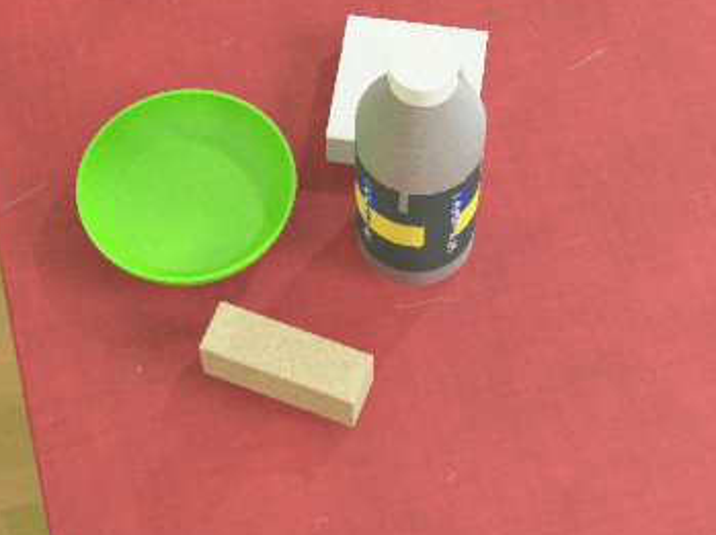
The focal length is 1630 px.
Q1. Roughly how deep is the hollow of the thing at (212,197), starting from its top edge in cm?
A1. about 2.2 centimeters

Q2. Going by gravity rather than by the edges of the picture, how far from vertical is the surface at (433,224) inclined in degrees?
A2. about 0 deg

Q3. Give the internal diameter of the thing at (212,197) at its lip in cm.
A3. about 10.6 centimeters

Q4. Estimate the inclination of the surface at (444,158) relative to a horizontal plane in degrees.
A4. about 63 deg

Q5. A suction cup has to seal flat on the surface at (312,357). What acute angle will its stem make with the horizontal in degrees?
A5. about 90 deg

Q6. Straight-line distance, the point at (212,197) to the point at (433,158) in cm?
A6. about 16.3 centimeters

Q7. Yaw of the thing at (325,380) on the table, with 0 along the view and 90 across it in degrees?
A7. about 68 deg

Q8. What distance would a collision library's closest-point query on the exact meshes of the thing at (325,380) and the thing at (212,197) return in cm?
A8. about 1.4 centimeters

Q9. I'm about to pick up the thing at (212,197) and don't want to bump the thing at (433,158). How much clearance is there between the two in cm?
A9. about 3.1 centimeters

